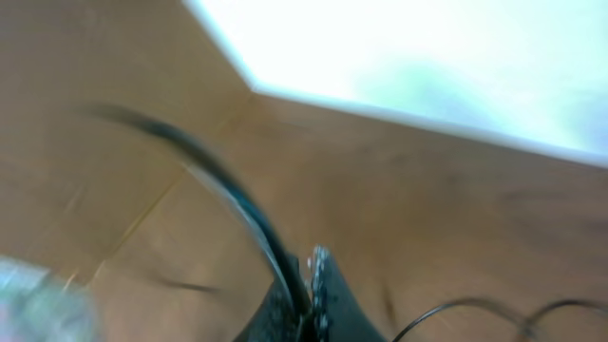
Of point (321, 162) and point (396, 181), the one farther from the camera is point (321, 162).
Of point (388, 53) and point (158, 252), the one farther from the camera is point (158, 252).
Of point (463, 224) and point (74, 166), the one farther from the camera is point (74, 166).
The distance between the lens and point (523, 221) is 18.0 inches.
